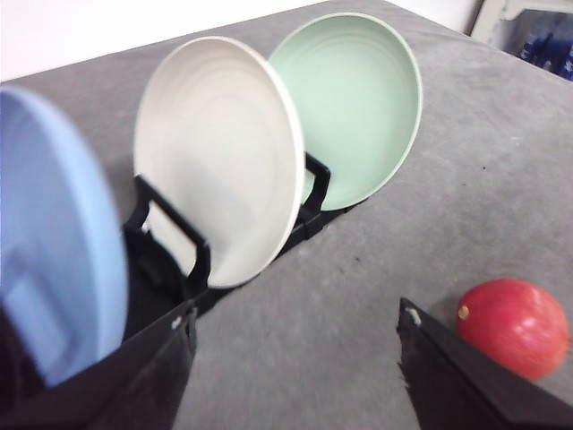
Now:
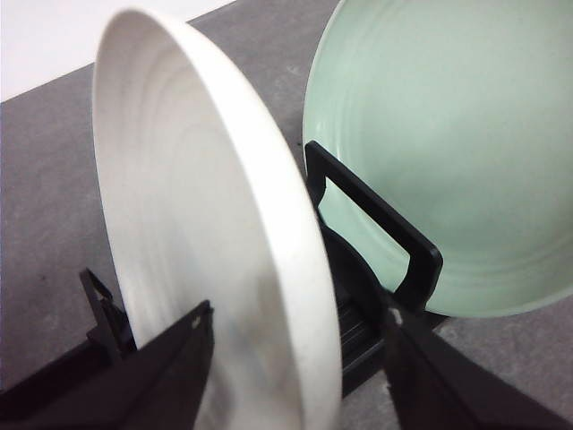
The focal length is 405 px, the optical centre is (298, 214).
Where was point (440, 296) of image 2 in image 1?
[329, 200]
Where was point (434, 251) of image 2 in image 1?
[327, 170]
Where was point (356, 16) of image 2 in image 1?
[281, 57]
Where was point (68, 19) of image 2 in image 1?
[43, 32]
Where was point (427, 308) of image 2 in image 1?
[322, 208]
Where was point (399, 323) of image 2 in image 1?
on the gripper
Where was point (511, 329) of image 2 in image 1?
[362, 224]
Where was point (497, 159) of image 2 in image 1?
[353, 131]
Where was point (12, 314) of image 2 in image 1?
hidden
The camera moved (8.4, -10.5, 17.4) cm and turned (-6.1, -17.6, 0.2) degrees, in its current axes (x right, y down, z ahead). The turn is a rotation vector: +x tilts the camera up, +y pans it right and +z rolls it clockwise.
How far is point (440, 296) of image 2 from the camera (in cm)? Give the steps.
Same point in image 1: (329, 200)
Lens distortion: small
Corrected for the turn = (329, 200) rotated by (6.1, 17.6, -0.2) degrees = (462, 153)
Shift in y = 153 - 296 = -143 px
Pixels from centre = 153 - 214 = -61 px
Depth = (focal length * move down - pixels from centre * move ahead) / shift = (405 * (-10.5) - (-61) * 17.4) / (-143) = (-4252.5 - (-1061.4)) / (-143) = -3191.1 / (-143) = 22.3 cm
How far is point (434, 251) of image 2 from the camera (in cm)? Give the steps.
Same point in image 1: (327, 170)
Lens distortion: small
Corrected for the turn = (327, 170) rotated by (6.1, 17.6, -0.2) degrees = (461, 120)
Shift in y = 120 - 251 = -131 px
Pixels from centre = 120 - 214 = -94 px
Depth = (focal length * move down - pixels from centre * move ahead) / shift = (405 * (-10.5) - (-94) * 17.4) / (-131) = (-4252.5 - (-1635.6)) / (-131) = -2616.9 / (-131) = 20.0 cm
